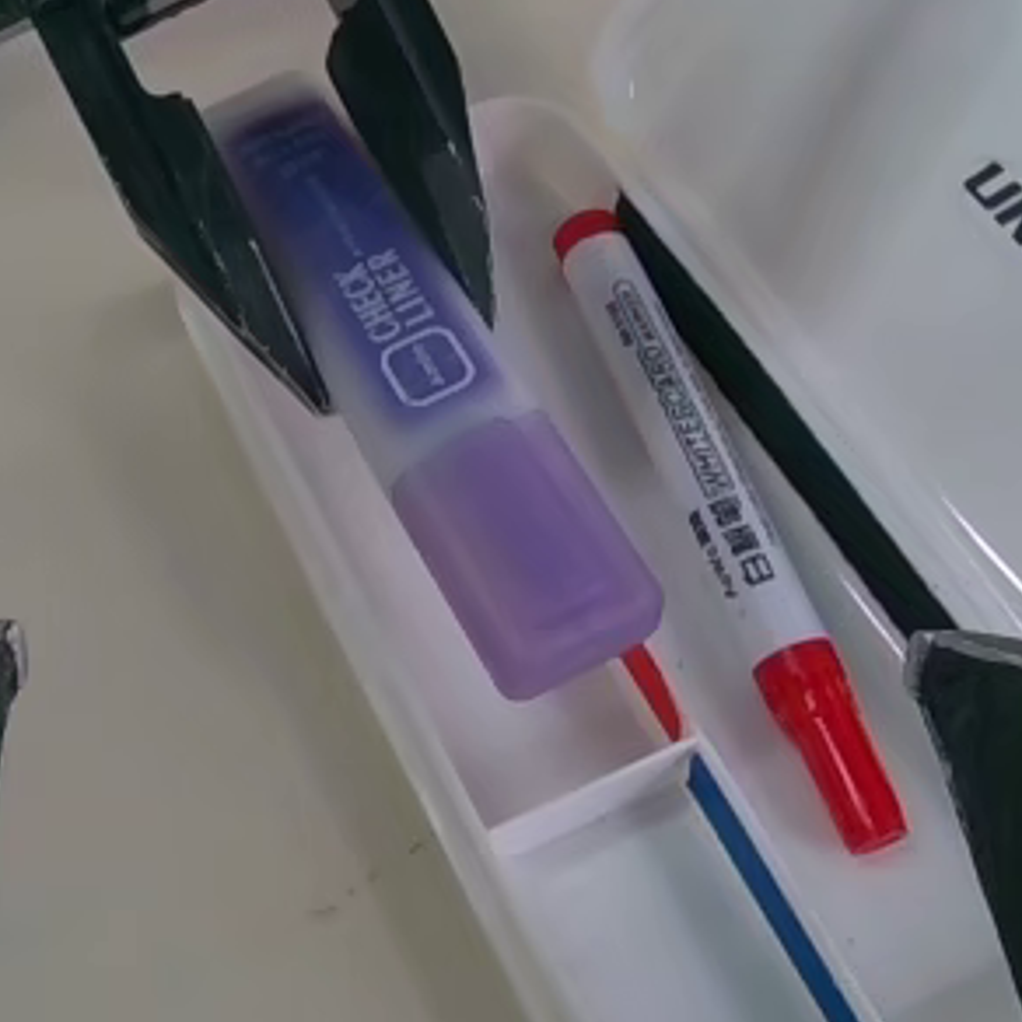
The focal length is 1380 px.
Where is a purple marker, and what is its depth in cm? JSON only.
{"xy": [526, 551], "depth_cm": 18.8}
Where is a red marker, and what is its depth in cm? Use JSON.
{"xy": [750, 572], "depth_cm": 22.9}
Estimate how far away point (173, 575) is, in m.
0.235
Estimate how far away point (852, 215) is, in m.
0.243
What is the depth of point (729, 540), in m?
0.233
